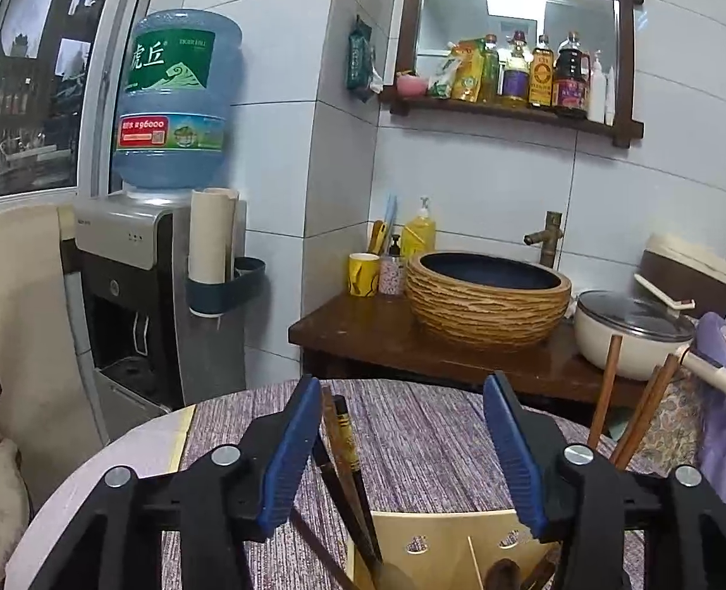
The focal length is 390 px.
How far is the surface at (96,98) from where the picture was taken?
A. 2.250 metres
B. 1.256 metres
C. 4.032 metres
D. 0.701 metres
D
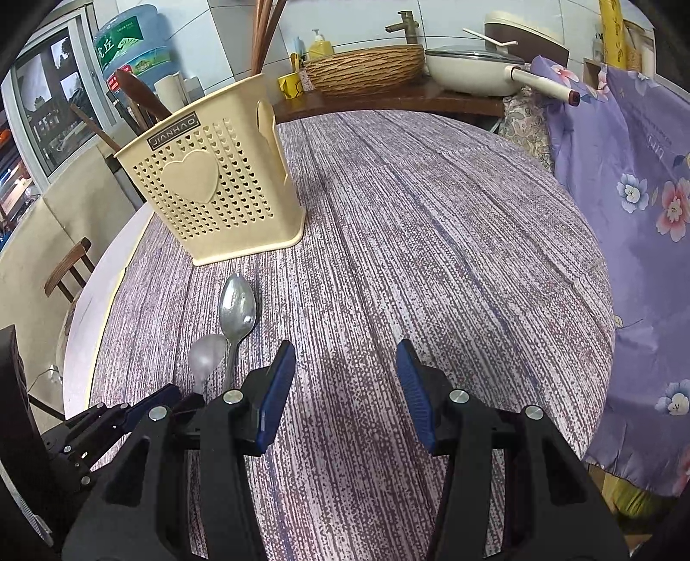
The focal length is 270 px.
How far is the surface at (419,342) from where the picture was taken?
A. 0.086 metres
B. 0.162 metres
B
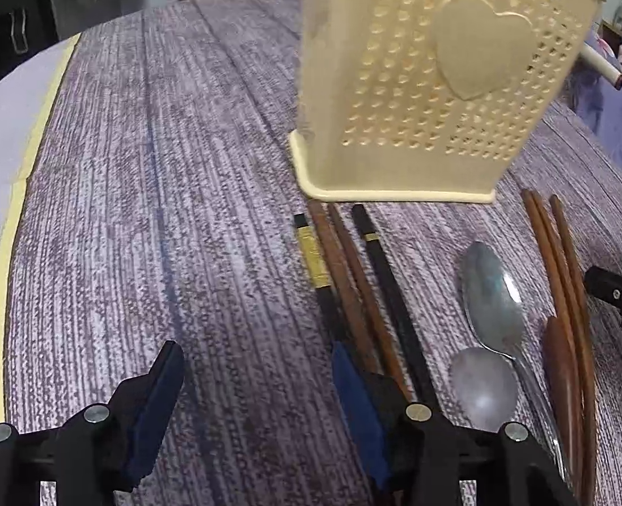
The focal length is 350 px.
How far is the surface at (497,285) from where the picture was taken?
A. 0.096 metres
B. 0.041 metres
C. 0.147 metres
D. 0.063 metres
C
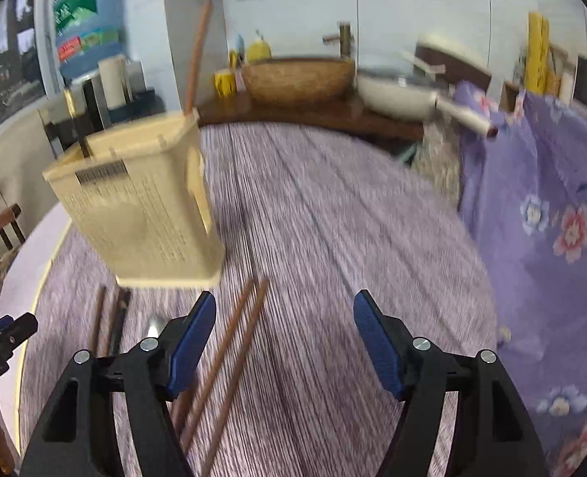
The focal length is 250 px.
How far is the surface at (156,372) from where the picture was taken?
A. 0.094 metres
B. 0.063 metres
B
